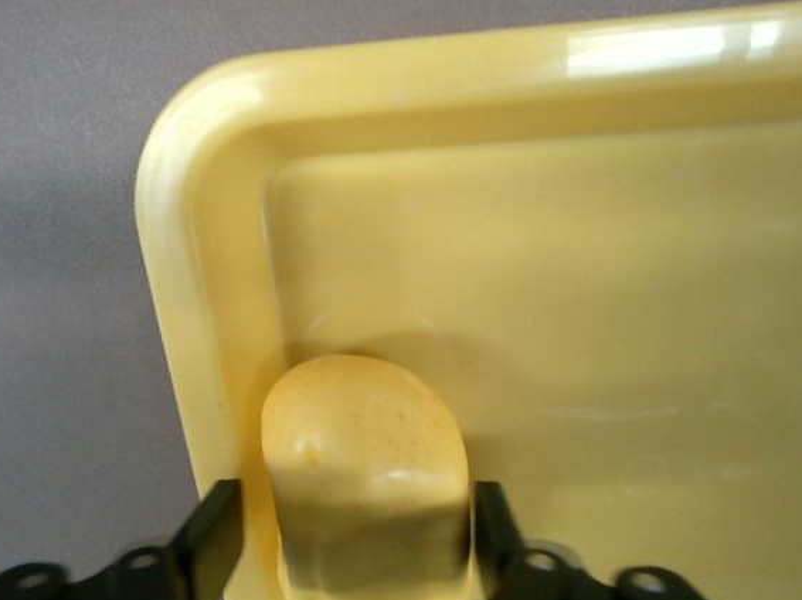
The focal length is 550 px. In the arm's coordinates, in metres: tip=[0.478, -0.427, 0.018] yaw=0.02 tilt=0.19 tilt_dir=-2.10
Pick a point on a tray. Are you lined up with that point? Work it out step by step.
Tray: pixel (573, 302)
Spot straight below the gripper: (358, 528)
Gap right in the picture ≈ 0.063 m
Gap up in the picture ≈ 0.065 m
Picture right, in the arm's axes = (cos(yaw), sin(yaw)) = (cos(0.02), sin(0.02)) = (1.000, 0.020)
Picture up, in the arm's axes = (-sin(yaw), cos(yaw)) = (-0.020, 1.000)
Move = gap right · picture right + gap up · picture up = 0.063 · (1.000, 0.020) + 0.065 · (-0.020, 1.000) = (0.062, 0.066) m
New position = tip + move = (0.478, -0.427) + (0.062, 0.066) = (0.540, -0.361) m
Distance to move = √(0.062² + 0.066²) = 0.091 m
Lined up (within 0.02 m)? 0.091 ≥ 0.02, so no
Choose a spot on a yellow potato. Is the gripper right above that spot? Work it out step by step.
Yellow potato: pixel (362, 445)
Spot straight below the gripper: (358, 528)
Gap right in the picture ≈ 0.005 m
Gap up in the picture ≈ 0.035 m
Picture right, in the arm's axes = (cos(yaw), sin(yaw)) = (cos(0.02), sin(0.02)) = (1.000, 0.020)
Picture up, in the arm's axes = (-sin(yaw), cos(yaw)) = (-0.020, 1.000)
Move = gap right · picture right + gap up · picture up = 0.005 · (1.000, 0.020) + 0.035 · (-0.020, 1.000) = (0.004, 0.035) m
New position = tip + move = (0.478, -0.427) + (0.004, 0.035) = (0.482, -0.392) m
Distance to move = √(0.004² + 0.035²) = 0.035 m
Lined up (within 0.02 m)? 0.035 ≥ 0.02, so no
